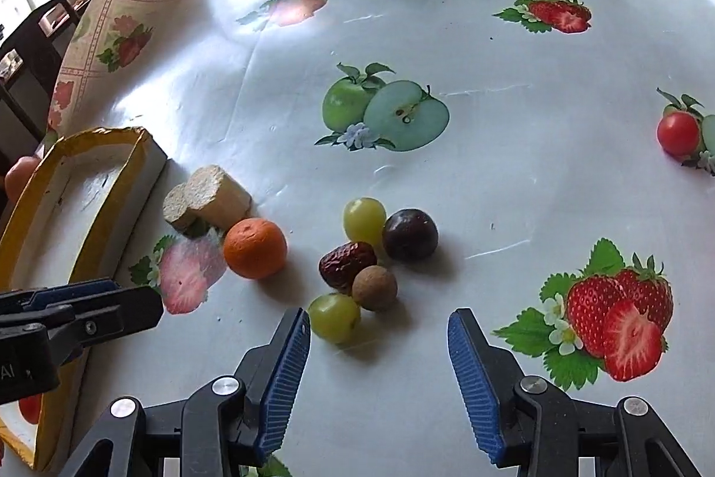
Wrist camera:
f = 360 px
Input: distance from camera to the orange located at <254, 244>?
A) 9.7 cm
B) 18.0 cm
Output: B
Input: To pick up the dark date-like fruit located at <411, 236>, how wide is it across?
A) 1.5 cm
B) 2.7 cm
Output: B
Input: I want to know how far the red tomato located at <679, 130> is from the camera.
A) 10.0 cm
B) 16.3 cm
Output: B
Input: Camera distance of the dark date-like fruit located at <411, 236>?
A) 37.8 cm
B) 25.6 cm
C) 17.4 cm
D) 11.8 cm
Output: C
